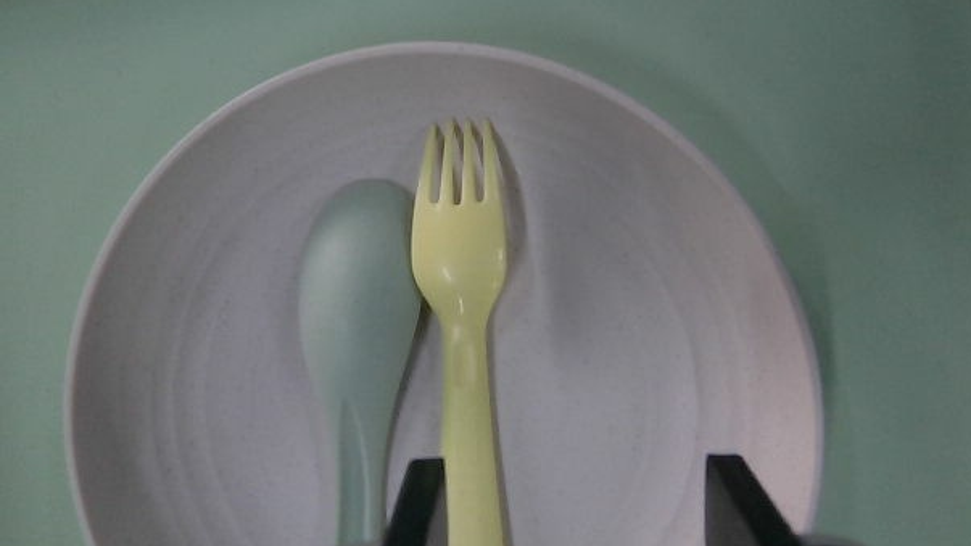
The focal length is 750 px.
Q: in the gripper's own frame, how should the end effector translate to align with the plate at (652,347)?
25 mm to the right and 19 mm up to line up with the plate.
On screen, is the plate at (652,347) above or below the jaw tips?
The plate at (652,347) appears above the jaw tips in the image.
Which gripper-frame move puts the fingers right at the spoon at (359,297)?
It needs 55 mm to the left, 35 mm up and 44 mm forward.
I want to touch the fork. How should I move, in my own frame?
Go 28 mm to the left, 46 mm up and 45 mm forward.
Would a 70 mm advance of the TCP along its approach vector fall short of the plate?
No.
